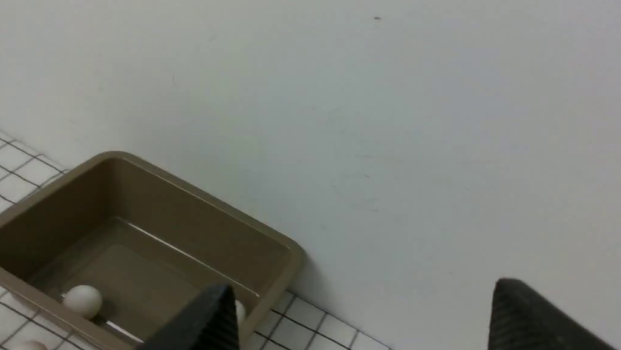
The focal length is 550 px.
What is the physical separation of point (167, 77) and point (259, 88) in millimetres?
128

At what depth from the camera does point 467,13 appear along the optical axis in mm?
431

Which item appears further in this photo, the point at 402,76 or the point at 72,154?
the point at 72,154

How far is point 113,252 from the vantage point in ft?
2.355

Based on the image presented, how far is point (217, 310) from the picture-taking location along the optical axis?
10.3 cm

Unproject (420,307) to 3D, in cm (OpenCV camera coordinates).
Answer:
(13.0, 15.7, 63.9)

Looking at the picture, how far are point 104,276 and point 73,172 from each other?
133mm

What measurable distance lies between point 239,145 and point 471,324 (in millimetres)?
337

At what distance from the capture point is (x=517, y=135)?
465mm

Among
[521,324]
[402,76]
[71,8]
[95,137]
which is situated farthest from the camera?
[95,137]

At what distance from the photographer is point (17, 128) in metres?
0.868

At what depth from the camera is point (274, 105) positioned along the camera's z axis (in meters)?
0.587

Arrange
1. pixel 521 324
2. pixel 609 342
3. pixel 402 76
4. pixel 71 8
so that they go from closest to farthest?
pixel 521 324, pixel 402 76, pixel 609 342, pixel 71 8

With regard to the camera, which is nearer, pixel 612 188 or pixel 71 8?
pixel 612 188

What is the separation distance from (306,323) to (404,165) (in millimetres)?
270

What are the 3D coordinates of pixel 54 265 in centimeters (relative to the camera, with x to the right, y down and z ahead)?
(-29.6, 10.5, 65.9)

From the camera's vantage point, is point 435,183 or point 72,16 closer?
point 435,183

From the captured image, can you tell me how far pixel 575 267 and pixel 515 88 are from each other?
0.190 m

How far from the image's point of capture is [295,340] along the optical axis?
0.676 meters

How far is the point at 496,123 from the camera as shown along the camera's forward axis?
0.468 meters

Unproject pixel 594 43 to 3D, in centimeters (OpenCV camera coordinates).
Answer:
(21.0, -9.7, 39.5)

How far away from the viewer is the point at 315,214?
0.644m

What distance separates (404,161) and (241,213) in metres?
0.230
